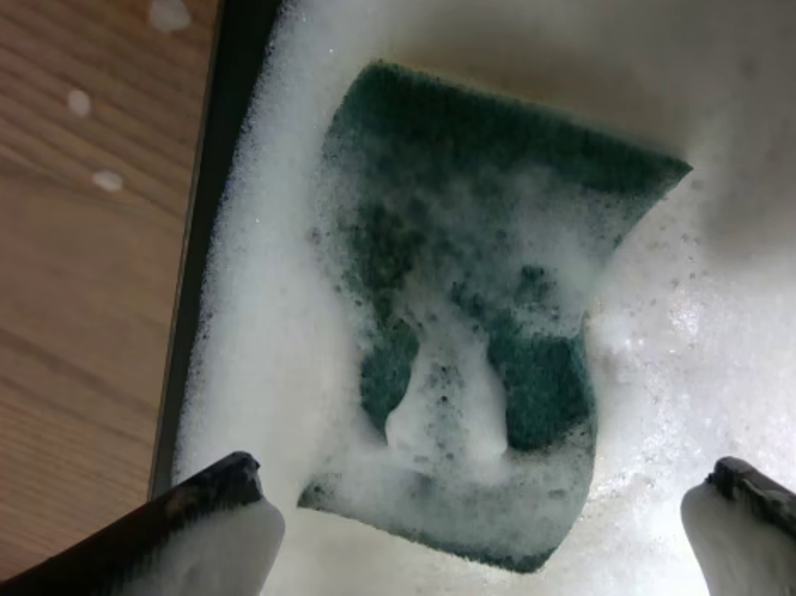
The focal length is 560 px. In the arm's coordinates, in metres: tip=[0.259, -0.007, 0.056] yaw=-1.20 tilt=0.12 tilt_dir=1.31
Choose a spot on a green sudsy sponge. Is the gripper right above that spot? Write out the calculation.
Green sudsy sponge: at (470, 306)
Where the gripper would land: (492, 380)
Offset right in the image ≈ -0.006 m
Offset up in the image ≈ 0.017 m
Image right, in the arm's axes = (cos(yaw), sin(yaw)) = (cos(-1.20), sin(-1.20)) = (0.362, -0.932)
Image up, in the arm's axes = (-sin(yaw), cos(yaw)) = (0.932, 0.362)
Move = offset right × image right + offset up × image up = -0.006 × (0.362, -0.932) + 0.017 × (0.932, 0.362) = (0.014, 0.012) m
New position = tip + move = (0.259, -0.007) + (0.014, 0.012) = (0.273, 0.005) m
Length of the move = √(0.014² + 0.012²) = 0.018 m
Lined up (within 0.02 m)? 0.018 < 0.02, so yes
